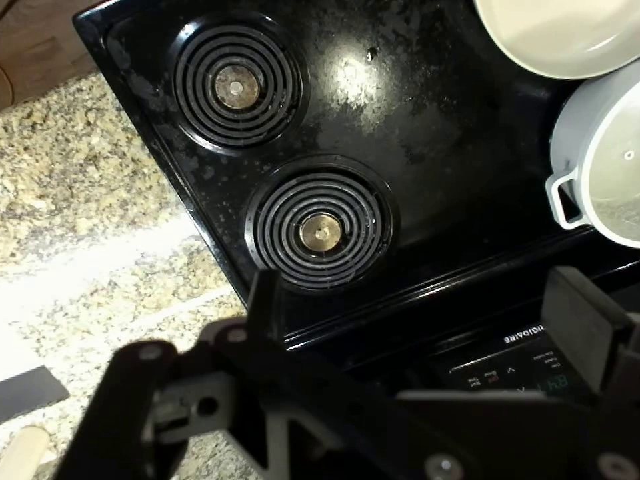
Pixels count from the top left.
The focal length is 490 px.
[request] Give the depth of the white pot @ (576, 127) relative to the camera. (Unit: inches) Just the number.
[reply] 24.3
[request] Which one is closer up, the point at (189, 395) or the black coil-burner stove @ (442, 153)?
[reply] point at (189, 395)
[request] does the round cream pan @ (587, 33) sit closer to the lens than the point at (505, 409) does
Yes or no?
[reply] No.
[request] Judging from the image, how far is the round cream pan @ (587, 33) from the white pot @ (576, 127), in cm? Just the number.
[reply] 12.1
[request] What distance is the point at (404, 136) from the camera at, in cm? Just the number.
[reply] 68.4
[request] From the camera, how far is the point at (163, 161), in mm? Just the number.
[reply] 662
